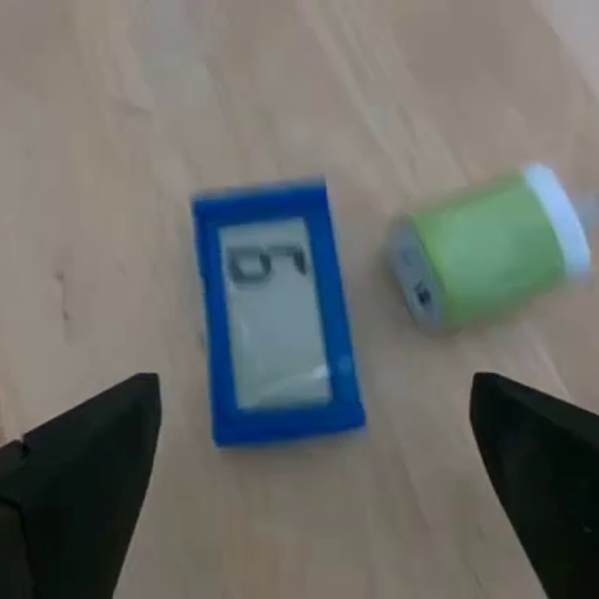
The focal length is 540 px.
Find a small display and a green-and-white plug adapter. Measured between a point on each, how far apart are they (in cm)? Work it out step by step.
Small display: pixel (277, 316), depth ≈ 13.1 cm
Green-and-white plug adapter: pixel (491, 247), depth ≈ 11.6 cm
Offset in the image plane ≈ 4.9 cm
Depth offset = 13.1 - 11.6 = 1.5 cm
Straight-line distance = √(offset in the image plane² + depth offset²) = √(4.9² + 1.5²) = 5.1 cm
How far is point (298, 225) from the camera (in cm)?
13.6
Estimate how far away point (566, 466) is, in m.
0.077
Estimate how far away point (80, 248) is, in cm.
15.0
